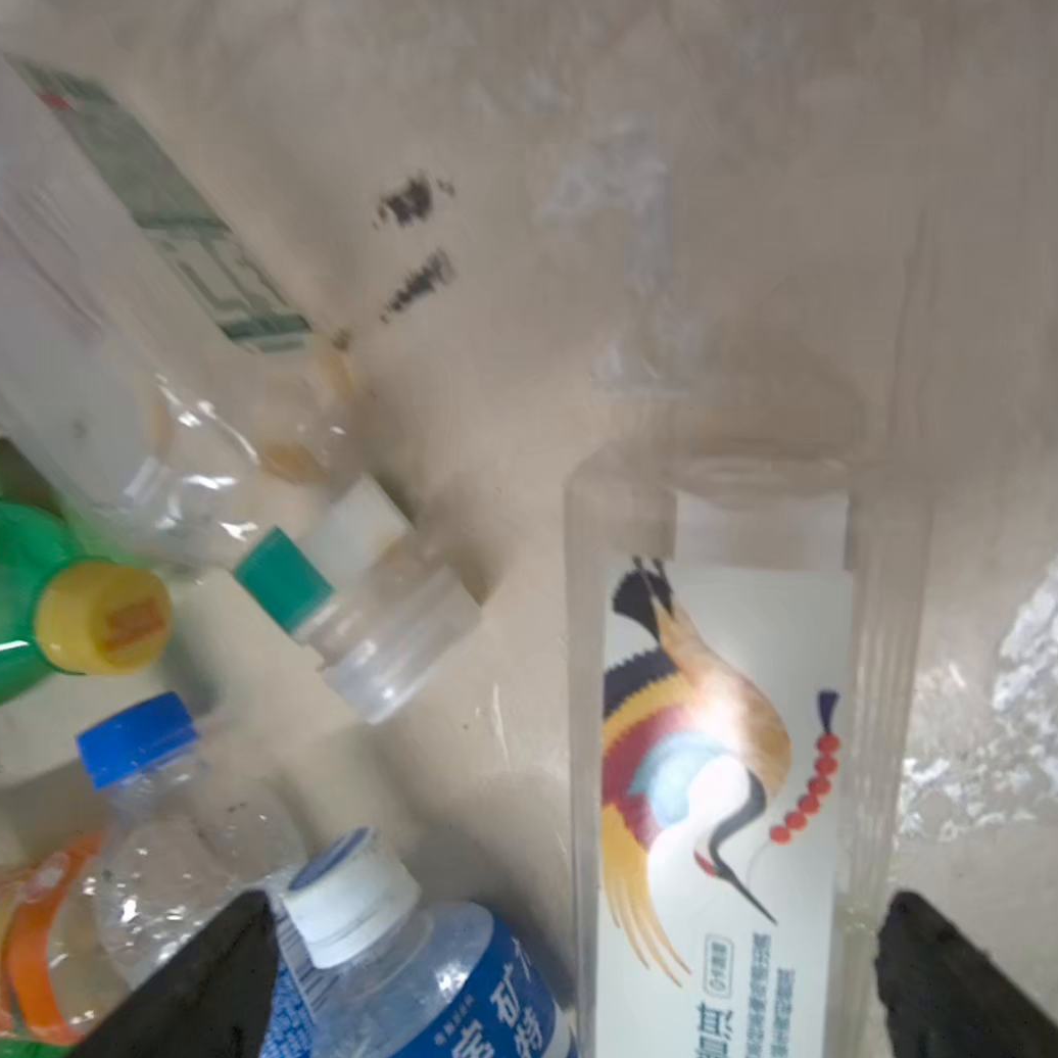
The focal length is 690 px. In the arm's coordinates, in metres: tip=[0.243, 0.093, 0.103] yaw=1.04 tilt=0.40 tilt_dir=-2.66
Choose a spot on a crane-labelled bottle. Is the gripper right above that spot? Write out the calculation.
Crane-labelled bottle: pixel (726, 798)
Going straight down, the gripper lands at: (657, 781)
Error right in the image ≈ 0.013 m
Error up in the image ≈ 0.000 m
Image right, in the arm's axes = (cos(yaw), sin(yaw)) = (cos(1.04), sin(1.04)) = (0.506, 0.862)
Image up, in the arm's axes = (-sin(yaw), cos(yaw)) = (-0.862, 0.506)
Move = error right × image right + error up × image up = 0.013 × (0.506, 0.862) + 0.000 × (-0.862, 0.506) = (0.007, 0.011) m
Target = tip + move = (0.243, 0.093) + (0.007, 0.011) = (0.250, 0.104) m
Length of the move = √(0.007² + 0.011²) = 0.013 m
Lined up (within 0.02 m)? 0.013 < 0.02, so yes
